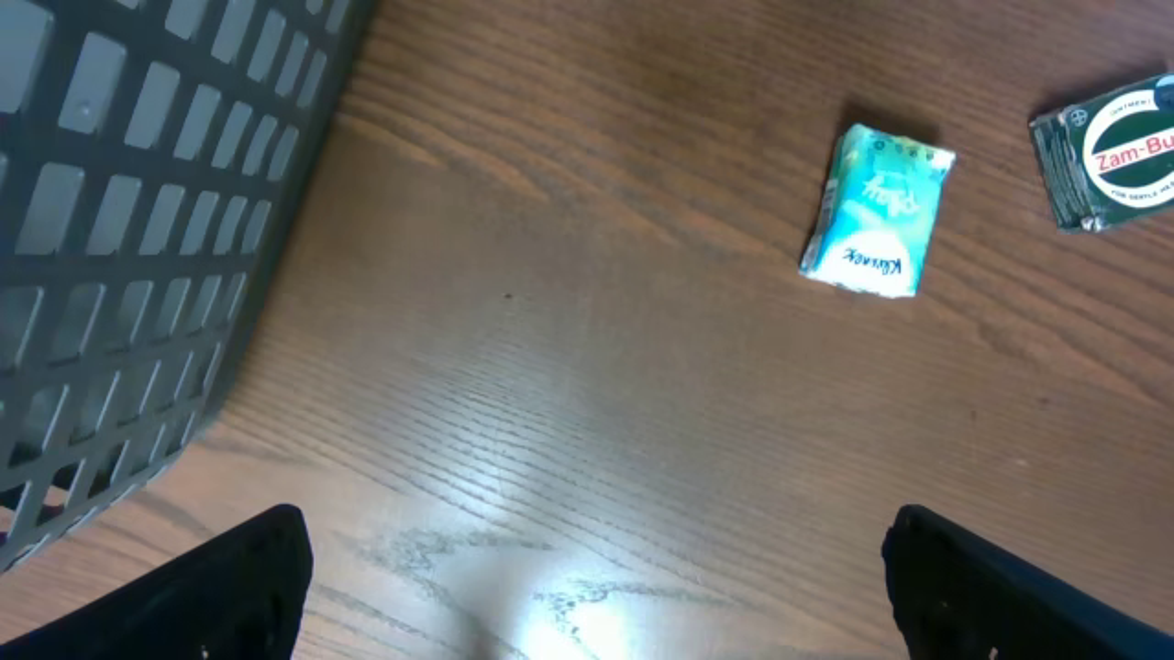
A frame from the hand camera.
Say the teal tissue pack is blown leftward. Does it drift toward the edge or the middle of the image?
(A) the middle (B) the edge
A
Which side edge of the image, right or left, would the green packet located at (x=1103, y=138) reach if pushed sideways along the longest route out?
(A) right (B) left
B
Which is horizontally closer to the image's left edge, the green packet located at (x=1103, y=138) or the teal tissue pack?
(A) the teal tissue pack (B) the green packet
A
